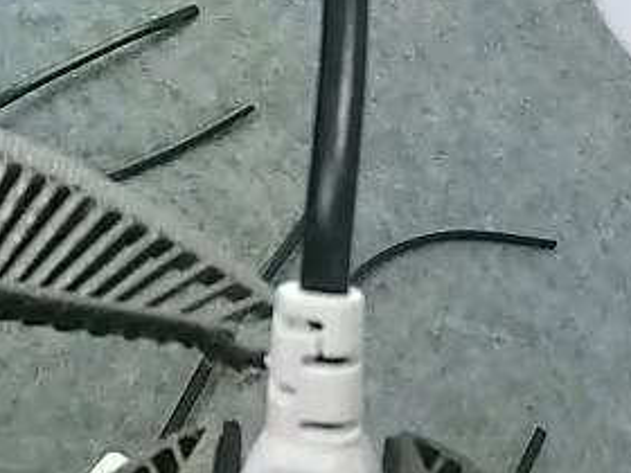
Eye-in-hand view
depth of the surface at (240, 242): 418 millimeters.
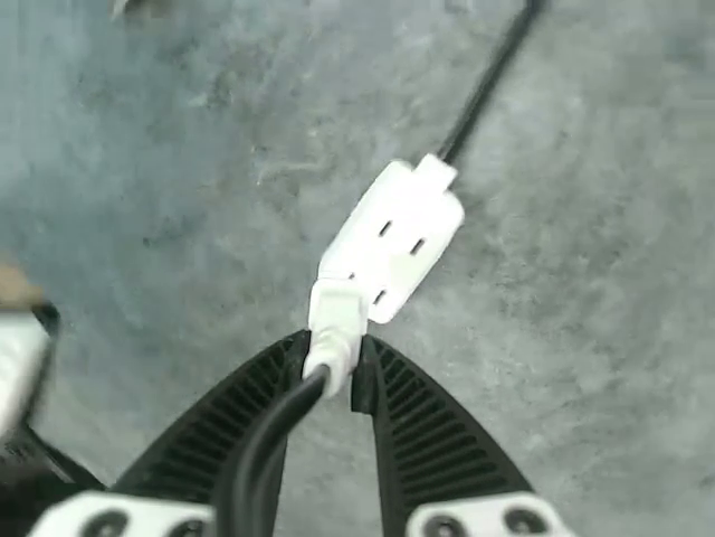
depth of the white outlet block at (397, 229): 159 millimeters.
